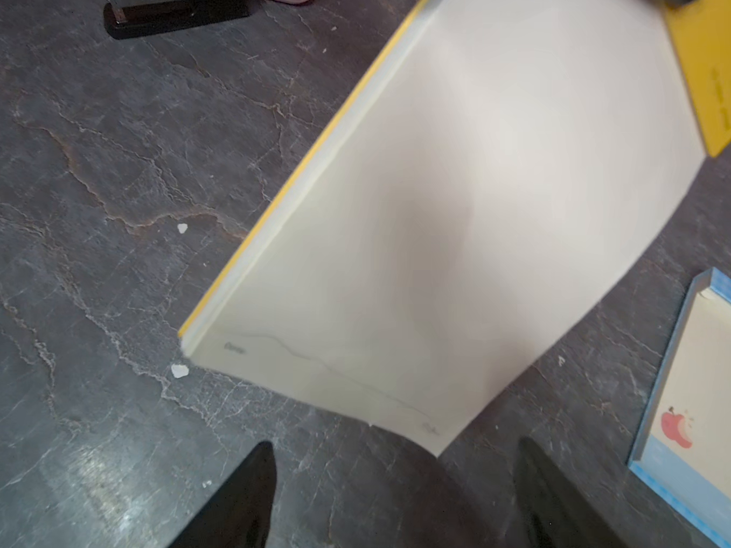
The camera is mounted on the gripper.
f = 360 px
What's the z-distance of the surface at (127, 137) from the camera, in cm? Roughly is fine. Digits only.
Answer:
25
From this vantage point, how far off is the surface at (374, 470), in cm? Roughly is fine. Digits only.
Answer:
19
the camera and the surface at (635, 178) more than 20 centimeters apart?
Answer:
No
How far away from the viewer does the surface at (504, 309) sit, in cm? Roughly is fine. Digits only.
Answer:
10
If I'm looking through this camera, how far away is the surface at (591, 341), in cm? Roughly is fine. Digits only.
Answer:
23
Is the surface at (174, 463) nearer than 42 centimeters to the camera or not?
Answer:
Yes
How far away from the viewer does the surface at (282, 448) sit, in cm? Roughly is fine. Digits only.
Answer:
19
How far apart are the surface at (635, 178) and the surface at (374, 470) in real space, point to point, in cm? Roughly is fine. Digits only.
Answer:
16
